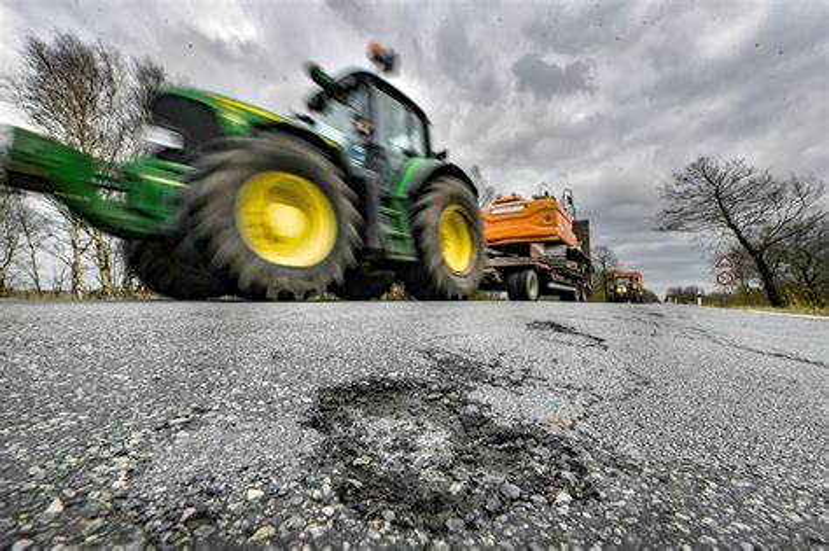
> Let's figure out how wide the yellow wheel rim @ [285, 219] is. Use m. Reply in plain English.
0.85 m, roughly.
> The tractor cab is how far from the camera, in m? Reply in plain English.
Close to 4.56 m.
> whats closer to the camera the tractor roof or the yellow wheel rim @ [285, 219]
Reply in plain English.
The yellow wheel rim is closer.
